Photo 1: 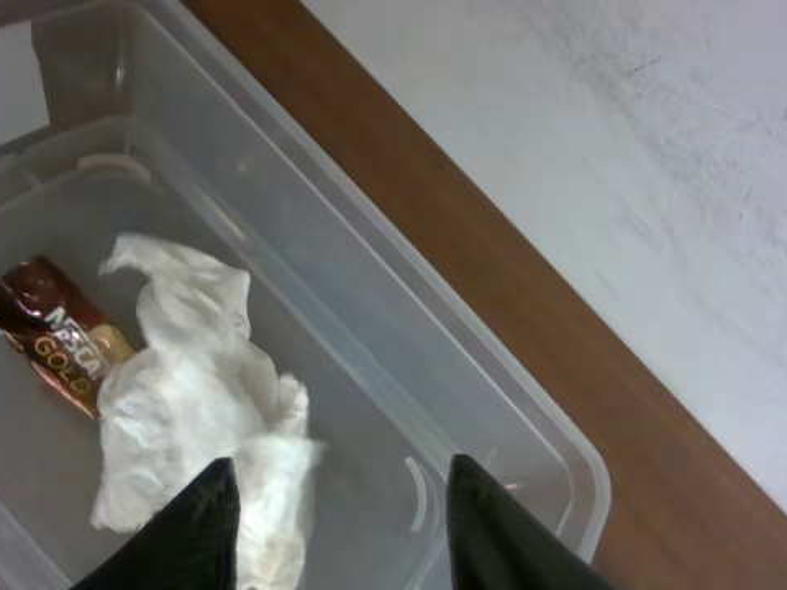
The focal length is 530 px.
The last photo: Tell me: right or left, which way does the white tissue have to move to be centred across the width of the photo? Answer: right
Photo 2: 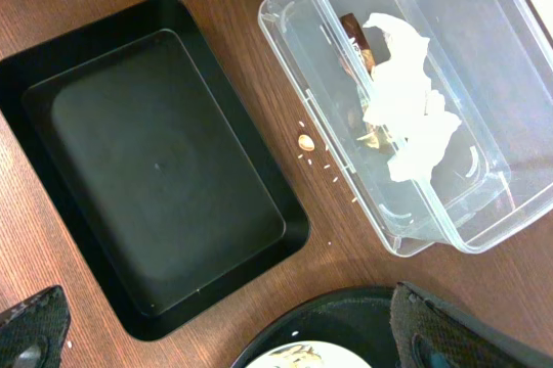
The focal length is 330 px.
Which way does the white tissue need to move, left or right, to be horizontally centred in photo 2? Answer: left
